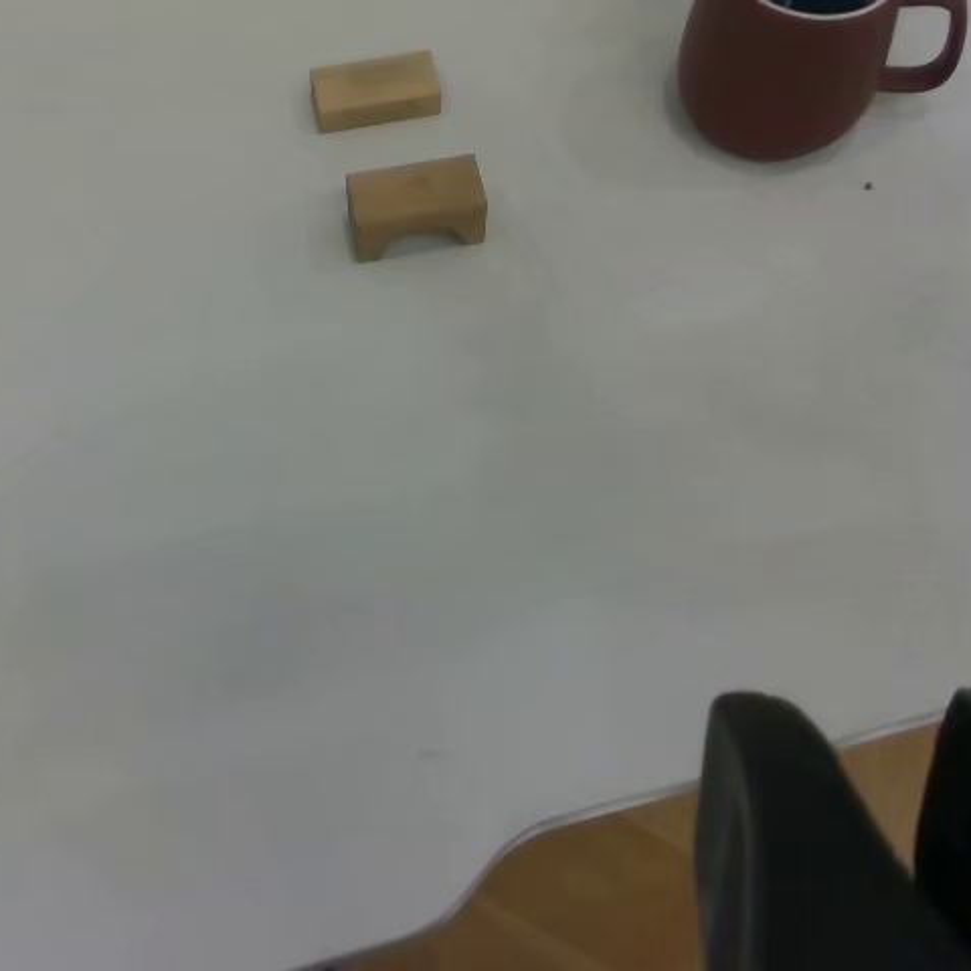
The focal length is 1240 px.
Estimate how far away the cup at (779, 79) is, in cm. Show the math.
Actual size ≈ 12.7 cm
Endpoints: (678, 79), (947, 79)
Size in the image = 947 − 678 = 269 px
Depth = focal length × actual size / size in the image = 1240 × 12.7 / 269 = 58.5 cm
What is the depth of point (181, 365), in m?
0.56
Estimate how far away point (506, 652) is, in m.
0.50
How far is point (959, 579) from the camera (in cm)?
50.7
